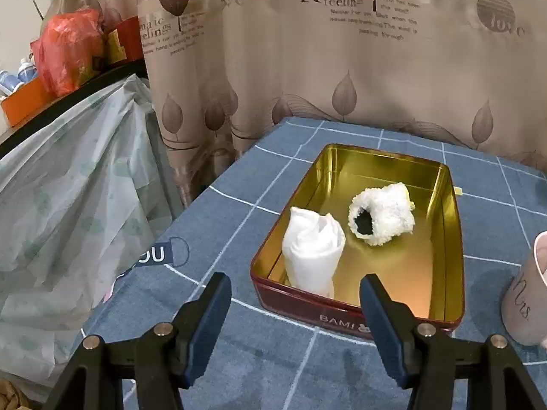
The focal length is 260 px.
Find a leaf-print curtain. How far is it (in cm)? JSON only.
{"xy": [341, 40], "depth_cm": 40.4}
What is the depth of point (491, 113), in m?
0.37
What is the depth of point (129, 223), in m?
0.56
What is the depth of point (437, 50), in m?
0.34
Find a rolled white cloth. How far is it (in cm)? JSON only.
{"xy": [312, 249], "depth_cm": 18.1}
